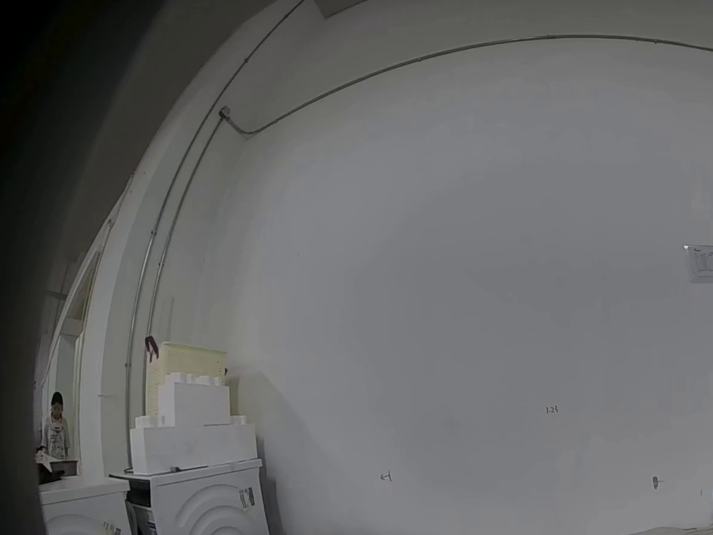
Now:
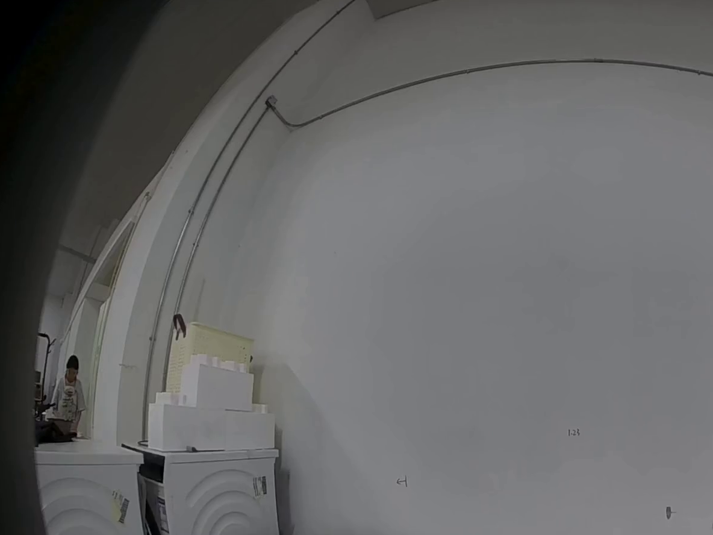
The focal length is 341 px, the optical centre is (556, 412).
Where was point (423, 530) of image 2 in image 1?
[412, 523]
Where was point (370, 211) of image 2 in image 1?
[330, 209]
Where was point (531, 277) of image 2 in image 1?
[496, 257]
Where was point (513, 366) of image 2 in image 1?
[485, 348]
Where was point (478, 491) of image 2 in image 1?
[462, 478]
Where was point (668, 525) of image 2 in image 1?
[656, 494]
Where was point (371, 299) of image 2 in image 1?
[338, 296]
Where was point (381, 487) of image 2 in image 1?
[366, 485]
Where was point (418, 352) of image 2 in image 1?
[389, 344]
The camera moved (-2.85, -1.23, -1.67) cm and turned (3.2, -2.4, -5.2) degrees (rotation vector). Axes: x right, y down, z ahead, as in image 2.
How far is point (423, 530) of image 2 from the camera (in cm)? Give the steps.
Same point in image 1: (412, 523)
Lens distortion: too large to triangulate
Depth ≈ 116.1 cm
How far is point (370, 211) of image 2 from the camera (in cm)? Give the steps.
Same point in image 1: (330, 209)
Lens distortion: too large to triangulate
Depth ≈ 128.9 cm
